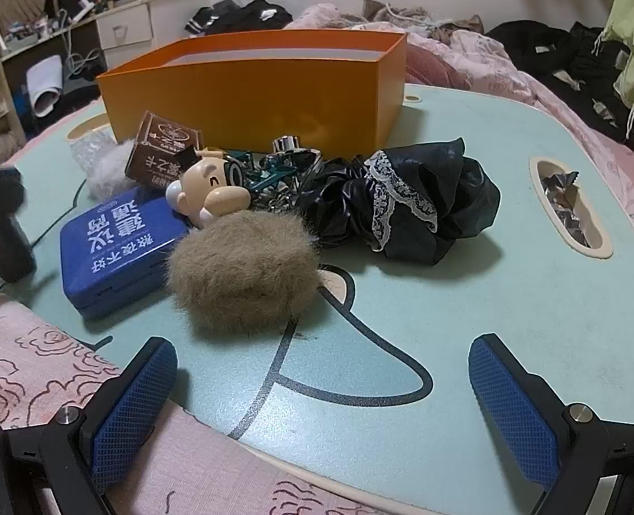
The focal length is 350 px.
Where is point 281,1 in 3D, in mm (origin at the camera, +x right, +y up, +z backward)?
(-154, 1077, -1178)

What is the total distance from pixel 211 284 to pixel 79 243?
0.082 m

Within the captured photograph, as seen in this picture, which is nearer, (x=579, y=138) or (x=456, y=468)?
(x=456, y=468)

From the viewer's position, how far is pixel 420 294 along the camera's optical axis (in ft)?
0.451

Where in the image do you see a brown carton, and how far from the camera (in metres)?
(164, 155), 0.157 metres

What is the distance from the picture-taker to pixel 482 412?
99 mm

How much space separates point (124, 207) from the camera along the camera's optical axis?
6.14 inches

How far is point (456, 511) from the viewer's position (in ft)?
0.251

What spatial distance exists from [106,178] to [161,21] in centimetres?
139.6

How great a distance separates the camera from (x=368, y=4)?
1028 millimetres

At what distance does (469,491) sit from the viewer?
0.265 ft

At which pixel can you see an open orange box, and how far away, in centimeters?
(264, 94), 19.2 centimeters

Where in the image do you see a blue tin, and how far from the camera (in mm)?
[117,245], 136 mm

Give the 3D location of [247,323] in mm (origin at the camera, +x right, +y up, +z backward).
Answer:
(-26, -25, -129)

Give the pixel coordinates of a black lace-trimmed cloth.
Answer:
(407, 200)

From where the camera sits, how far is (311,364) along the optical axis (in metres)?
0.118

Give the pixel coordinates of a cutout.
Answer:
[570, 206]

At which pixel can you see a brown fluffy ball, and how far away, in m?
[242, 274], 0.114 m

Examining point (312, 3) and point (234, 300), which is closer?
point (234, 300)

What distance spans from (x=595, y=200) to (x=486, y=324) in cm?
14.7

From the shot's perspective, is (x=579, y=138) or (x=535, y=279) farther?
(x=579, y=138)

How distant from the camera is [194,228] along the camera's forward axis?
0.475 feet

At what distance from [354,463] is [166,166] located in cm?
15.3
